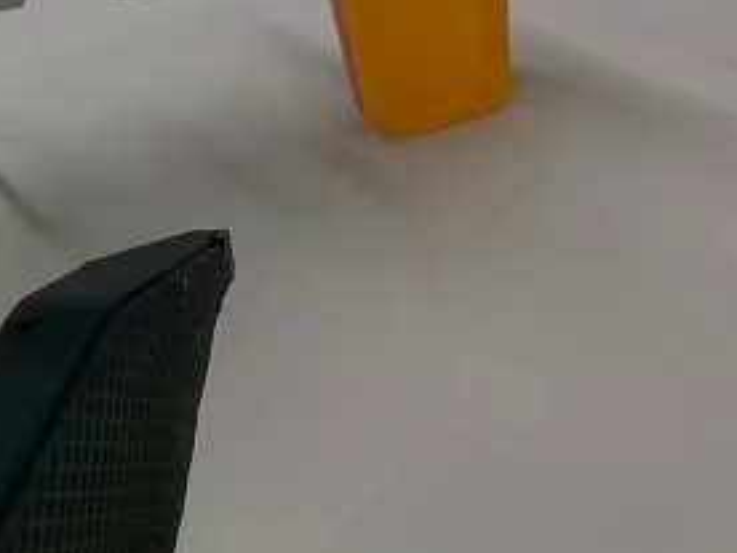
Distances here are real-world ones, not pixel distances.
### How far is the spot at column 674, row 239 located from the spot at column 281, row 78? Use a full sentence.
The Euclidean distance from the spot at column 674, row 239 to the spot at column 281, row 78 measures 18.6 cm.

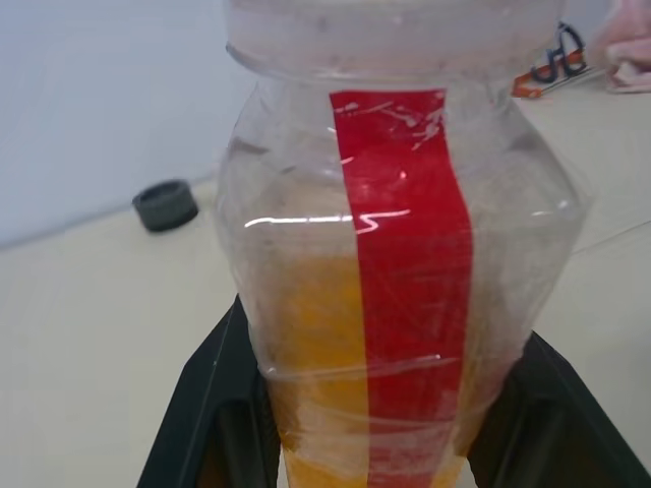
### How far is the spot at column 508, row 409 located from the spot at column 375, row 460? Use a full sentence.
The Euclidean distance from the spot at column 508, row 409 to the spot at column 375, row 460 measures 2.3 cm.

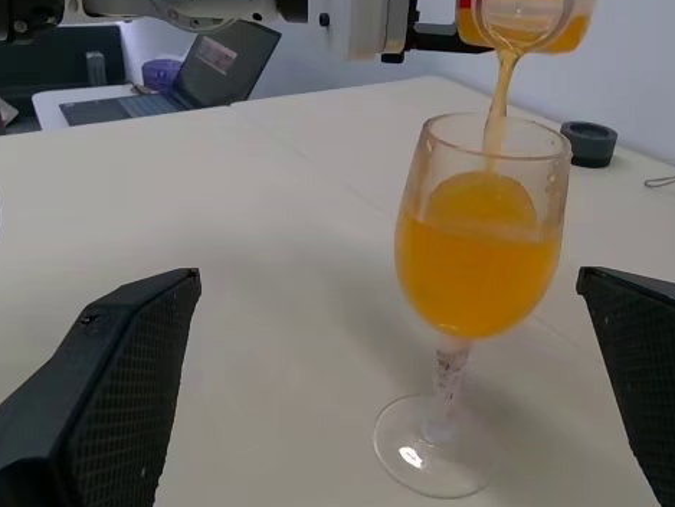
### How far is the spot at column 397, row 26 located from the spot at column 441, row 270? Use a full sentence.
The Euclidean distance from the spot at column 397, row 26 to the spot at column 441, row 270 measures 10.7 cm.

